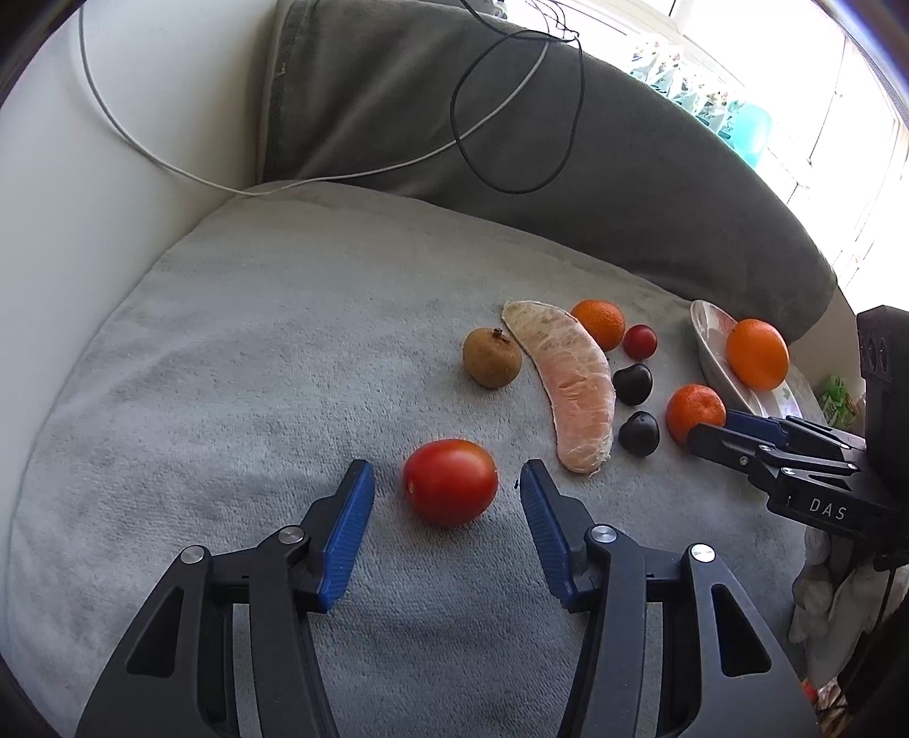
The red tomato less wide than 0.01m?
No.
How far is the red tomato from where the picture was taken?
0.109m.
